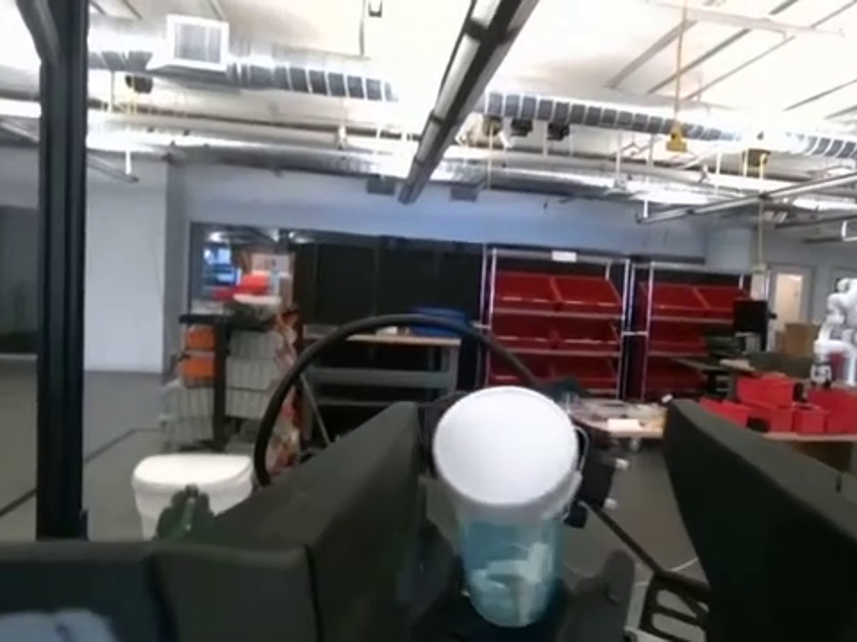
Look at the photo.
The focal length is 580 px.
What is the distance between the camera and the white cap @ <506, 453>? I need it in inches. Tell me briefly.
Estimated at 4.0 inches.
Compute the lateral displacement of the white cap @ <506, 453> from the center of the fingertips. I need it in inches. Tell me briefly.
Roughly 0.3 inches to the left for the white cap @ <506, 453>.
